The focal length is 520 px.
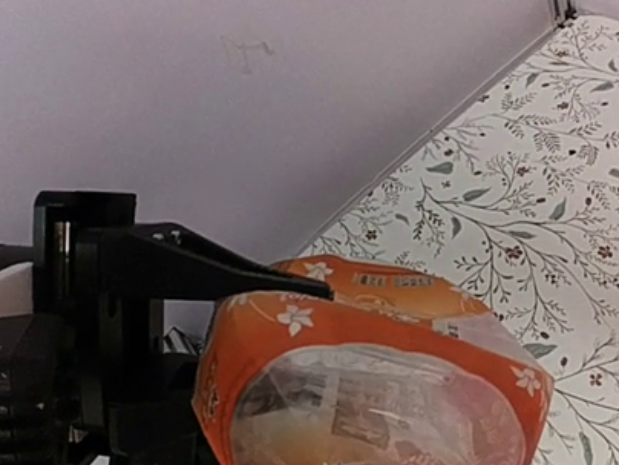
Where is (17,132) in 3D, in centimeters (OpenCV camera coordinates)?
(-27.4, -9.6, 43.4)

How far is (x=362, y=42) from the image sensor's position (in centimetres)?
58.0

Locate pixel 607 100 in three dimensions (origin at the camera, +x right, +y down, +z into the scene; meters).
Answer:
(0.348, -0.164, 0.536)

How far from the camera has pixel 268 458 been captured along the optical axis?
126 mm

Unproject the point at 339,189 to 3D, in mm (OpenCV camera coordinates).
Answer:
(38, -55, 669)

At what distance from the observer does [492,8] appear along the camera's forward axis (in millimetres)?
648

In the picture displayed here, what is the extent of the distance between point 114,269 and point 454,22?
0.602 m

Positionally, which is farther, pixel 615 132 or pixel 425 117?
pixel 425 117

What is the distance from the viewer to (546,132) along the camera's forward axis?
1.809 feet

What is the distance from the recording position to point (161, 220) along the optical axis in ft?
1.830

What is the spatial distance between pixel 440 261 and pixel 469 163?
13.3cm

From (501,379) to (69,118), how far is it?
458 millimetres

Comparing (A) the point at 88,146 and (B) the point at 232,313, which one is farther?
(A) the point at 88,146

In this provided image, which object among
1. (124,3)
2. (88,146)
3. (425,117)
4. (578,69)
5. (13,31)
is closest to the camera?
(13,31)

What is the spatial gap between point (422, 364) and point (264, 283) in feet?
0.203

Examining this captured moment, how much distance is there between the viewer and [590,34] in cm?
61.5

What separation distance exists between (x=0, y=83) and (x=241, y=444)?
0.424 meters

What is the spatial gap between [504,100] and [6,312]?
0.610 metres

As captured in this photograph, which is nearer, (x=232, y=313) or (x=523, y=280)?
(x=232, y=313)

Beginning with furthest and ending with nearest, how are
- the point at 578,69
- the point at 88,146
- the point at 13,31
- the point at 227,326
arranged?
the point at 578,69 > the point at 88,146 > the point at 13,31 > the point at 227,326

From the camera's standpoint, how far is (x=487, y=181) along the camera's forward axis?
21.63 inches

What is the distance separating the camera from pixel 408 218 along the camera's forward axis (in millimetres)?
570

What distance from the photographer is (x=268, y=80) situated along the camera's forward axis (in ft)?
1.795
